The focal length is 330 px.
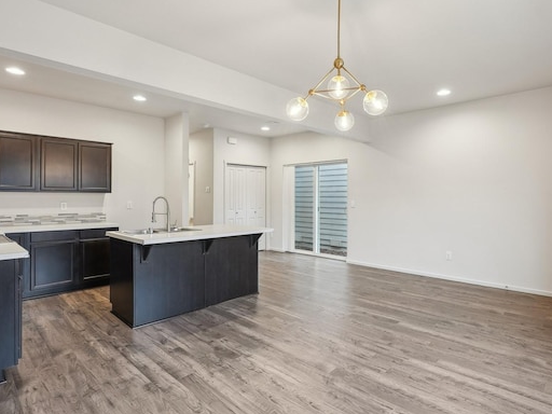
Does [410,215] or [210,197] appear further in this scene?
[210,197]

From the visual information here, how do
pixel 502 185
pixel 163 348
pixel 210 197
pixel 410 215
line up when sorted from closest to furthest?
pixel 163 348, pixel 502 185, pixel 410 215, pixel 210 197

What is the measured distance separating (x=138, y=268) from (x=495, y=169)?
4819 millimetres

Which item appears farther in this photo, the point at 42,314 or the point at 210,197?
the point at 210,197

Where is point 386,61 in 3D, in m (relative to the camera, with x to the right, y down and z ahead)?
(1.18, -1.55, 3.50)

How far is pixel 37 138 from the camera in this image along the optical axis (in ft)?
15.2

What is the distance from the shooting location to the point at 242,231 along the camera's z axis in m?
4.14

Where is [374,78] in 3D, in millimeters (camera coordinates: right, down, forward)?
(1203, -1563, 3984)

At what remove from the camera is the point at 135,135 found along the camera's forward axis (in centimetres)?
572

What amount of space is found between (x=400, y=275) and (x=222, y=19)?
453 centimetres

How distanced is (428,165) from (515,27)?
8.95 ft

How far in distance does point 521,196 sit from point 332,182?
3444 mm

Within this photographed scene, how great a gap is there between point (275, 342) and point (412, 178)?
3838 mm

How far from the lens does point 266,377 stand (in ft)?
7.73

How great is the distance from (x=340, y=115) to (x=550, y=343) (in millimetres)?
2749

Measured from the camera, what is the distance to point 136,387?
227 centimetres

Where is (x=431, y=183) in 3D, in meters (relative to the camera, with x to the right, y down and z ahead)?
(2.53, -0.37, 5.26)

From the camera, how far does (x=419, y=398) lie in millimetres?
2077

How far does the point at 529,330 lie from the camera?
3117mm

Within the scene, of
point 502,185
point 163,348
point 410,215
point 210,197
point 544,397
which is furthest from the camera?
point 210,197

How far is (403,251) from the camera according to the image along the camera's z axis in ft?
18.4

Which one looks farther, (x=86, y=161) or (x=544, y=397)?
(x=86, y=161)

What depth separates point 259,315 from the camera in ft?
11.9
